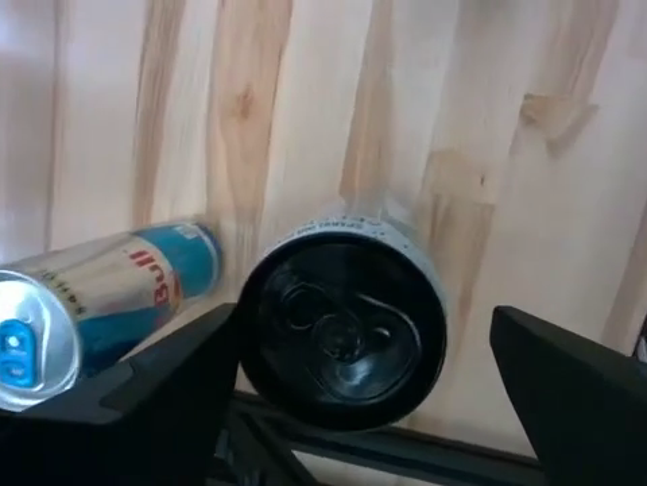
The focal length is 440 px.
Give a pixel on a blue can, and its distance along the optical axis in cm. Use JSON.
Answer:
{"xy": [81, 317], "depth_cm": 14.9}

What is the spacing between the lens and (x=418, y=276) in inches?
4.23

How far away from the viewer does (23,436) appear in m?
0.040

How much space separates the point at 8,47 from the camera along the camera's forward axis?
0.882 ft

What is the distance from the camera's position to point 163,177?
0.272 metres

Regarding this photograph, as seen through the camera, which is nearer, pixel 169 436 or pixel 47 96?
pixel 169 436

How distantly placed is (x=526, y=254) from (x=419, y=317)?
0.172 m

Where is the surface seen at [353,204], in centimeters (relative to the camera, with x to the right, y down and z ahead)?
(1.8, -2.3, 25.9)

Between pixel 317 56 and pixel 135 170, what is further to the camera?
pixel 135 170

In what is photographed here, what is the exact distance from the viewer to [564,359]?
0.255 feet

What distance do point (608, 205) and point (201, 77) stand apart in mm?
243

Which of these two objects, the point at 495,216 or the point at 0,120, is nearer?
the point at 495,216

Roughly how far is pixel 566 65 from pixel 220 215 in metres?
0.212

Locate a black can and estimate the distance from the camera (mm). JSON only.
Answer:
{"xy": [344, 328], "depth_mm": 108}

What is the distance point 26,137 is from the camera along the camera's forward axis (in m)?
0.279

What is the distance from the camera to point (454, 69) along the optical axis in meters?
0.237

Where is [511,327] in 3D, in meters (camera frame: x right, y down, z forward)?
(0.041, 0.019, 0.095)

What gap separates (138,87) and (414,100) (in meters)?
0.164

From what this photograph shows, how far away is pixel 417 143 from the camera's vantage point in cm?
24.8
